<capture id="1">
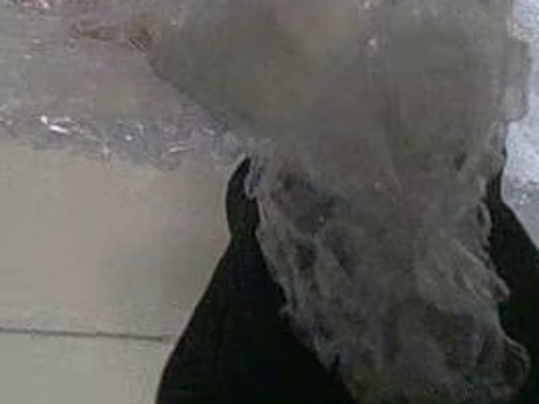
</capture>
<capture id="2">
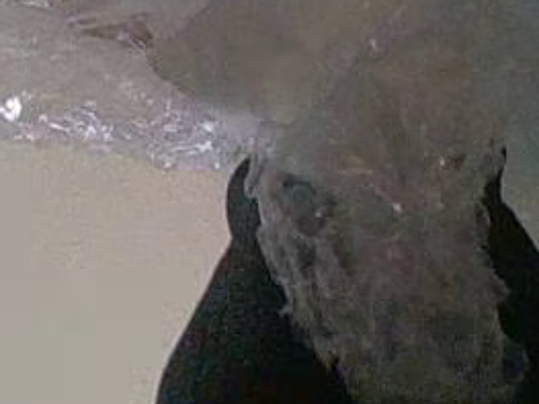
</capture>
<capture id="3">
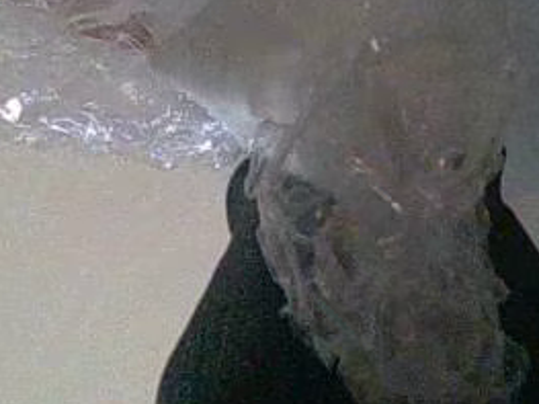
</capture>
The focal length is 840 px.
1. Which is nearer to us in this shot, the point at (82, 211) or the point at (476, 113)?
The point at (476, 113)
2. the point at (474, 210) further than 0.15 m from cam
No
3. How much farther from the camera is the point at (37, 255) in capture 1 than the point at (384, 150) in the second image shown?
0.592 m
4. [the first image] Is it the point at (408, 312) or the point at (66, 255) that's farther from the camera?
The point at (66, 255)
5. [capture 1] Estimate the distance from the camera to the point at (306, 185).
0.070 m
